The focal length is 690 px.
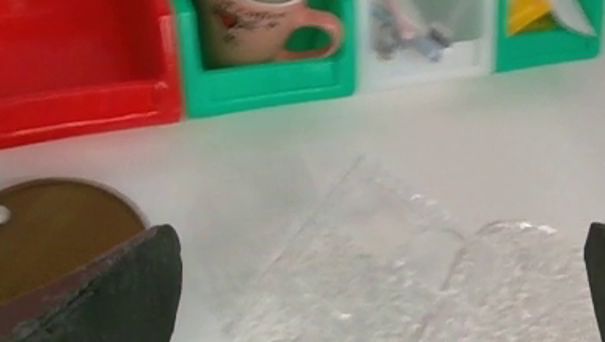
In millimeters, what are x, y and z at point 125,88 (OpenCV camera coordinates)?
(-101, -48, 418)

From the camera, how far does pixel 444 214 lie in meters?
0.47

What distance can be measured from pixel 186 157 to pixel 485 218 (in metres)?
0.21

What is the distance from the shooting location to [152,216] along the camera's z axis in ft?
1.40

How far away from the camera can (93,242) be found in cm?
38.1

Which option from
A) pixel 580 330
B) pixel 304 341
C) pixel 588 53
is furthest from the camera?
pixel 588 53

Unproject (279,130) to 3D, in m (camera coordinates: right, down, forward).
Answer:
(-0.014, -0.028, 0.481)

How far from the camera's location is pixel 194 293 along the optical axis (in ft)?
1.32

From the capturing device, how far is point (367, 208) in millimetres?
461

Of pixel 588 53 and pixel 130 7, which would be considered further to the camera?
pixel 588 53

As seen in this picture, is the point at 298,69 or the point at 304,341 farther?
the point at 298,69

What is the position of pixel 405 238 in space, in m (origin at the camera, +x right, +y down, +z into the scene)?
(0.070, 0.045, 0.456)

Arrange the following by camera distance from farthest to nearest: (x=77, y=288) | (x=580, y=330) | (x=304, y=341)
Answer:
1. (x=580, y=330)
2. (x=304, y=341)
3. (x=77, y=288)

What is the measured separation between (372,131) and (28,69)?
230 mm

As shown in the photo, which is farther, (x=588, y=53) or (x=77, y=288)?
(x=588, y=53)

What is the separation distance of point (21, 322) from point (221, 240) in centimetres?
33.0

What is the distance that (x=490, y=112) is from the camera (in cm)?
53.7

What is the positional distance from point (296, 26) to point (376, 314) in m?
0.19

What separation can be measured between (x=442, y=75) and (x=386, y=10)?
6.4cm

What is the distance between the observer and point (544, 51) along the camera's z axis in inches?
21.28

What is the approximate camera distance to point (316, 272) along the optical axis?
1.402 ft

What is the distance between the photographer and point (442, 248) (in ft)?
1.50

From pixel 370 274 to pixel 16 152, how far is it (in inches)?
8.80
